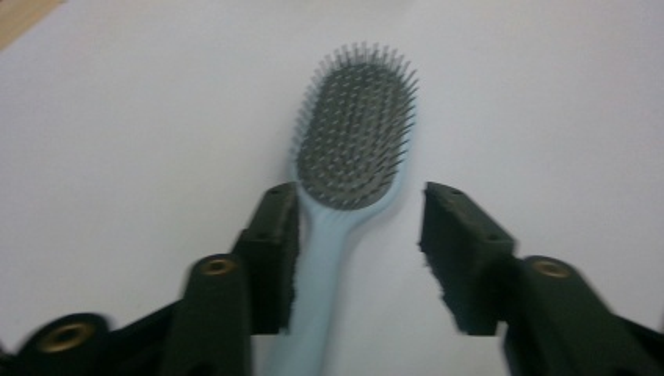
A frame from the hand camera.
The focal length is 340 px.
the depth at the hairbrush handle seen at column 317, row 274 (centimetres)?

20.5 cm

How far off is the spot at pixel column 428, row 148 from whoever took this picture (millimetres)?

233 mm

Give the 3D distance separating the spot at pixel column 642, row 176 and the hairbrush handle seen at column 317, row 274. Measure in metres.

0.219 m

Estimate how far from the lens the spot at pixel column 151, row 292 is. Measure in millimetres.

209 mm

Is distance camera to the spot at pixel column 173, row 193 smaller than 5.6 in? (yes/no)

No

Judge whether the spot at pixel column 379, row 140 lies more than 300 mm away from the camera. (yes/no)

No

